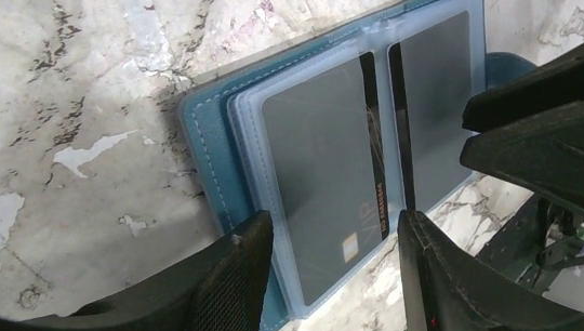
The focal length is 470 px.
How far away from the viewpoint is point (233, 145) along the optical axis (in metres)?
0.15

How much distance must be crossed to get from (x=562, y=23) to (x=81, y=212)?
0.30m

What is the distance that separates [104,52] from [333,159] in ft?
0.27

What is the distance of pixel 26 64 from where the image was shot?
0.381 ft

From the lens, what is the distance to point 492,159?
0.17 m

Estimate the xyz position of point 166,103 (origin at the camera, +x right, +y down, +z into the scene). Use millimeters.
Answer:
(-35, -18, 139)

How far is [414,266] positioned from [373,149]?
0.259 feet

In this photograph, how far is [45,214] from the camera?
0.421ft

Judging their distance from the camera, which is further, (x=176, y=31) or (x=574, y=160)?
(x=574, y=160)

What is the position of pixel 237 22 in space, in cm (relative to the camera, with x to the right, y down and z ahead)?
(-1.6, -4.3, 14.5)

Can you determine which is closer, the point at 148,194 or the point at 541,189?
the point at 148,194

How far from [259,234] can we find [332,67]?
0.211 ft

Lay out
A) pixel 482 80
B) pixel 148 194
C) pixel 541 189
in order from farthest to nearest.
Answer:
pixel 482 80 → pixel 541 189 → pixel 148 194

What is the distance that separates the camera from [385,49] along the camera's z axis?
0.17 m

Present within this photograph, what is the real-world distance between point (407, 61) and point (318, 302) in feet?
0.33

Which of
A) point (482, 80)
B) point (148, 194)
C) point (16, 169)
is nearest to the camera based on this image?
point (16, 169)

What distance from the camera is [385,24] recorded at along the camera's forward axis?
0.559ft

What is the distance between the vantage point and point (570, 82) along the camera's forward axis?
6.98 inches

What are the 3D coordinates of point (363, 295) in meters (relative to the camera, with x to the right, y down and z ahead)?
(0.036, 0.064, 0.228)

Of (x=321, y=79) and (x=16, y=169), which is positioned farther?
(x=321, y=79)

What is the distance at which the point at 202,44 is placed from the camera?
0.14 metres

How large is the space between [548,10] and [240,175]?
0.23 m

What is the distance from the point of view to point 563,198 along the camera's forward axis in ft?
0.55
